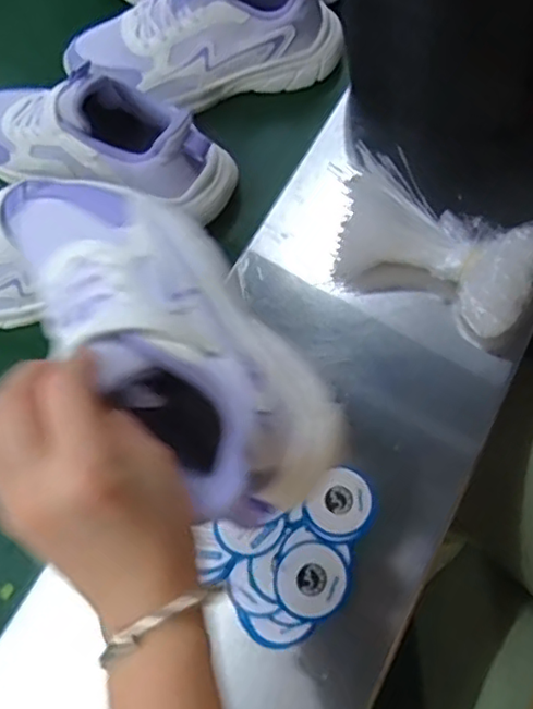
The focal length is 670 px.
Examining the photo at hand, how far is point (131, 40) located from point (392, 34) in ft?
0.76

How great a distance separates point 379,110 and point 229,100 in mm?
148

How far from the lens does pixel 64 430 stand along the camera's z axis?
0.911ft

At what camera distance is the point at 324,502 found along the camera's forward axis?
1.528 feet

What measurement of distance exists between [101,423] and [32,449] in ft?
0.09

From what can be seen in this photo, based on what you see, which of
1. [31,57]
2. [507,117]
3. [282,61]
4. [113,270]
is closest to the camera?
[113,270]

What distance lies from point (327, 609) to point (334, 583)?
0.02 metres

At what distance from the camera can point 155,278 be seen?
37.7 cm

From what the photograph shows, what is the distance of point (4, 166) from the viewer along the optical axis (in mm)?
607

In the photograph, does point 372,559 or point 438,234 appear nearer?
point 438,234

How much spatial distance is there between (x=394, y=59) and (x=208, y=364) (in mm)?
338

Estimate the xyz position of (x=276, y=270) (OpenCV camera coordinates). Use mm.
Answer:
(9, -68, 541)

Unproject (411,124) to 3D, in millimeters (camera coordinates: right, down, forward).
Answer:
(131, -208, 585)

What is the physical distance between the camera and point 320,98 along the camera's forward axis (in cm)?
63.0

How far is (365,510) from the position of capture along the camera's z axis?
1.506ft

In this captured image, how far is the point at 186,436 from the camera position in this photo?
41.2 cm

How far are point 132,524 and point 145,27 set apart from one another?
469mm

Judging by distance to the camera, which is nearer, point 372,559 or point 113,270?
point 113,270

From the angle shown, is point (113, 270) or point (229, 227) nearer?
point (113, 270)

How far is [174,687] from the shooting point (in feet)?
0.95

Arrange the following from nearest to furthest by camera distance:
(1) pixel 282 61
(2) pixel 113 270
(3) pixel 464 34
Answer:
(2) pixel 113 270, (3) pixel 464 34, (1) pixel 282 61

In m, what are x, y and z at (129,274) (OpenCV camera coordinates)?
(-0.073, -0.044, 0.374)

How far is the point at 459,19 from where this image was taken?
474 mm
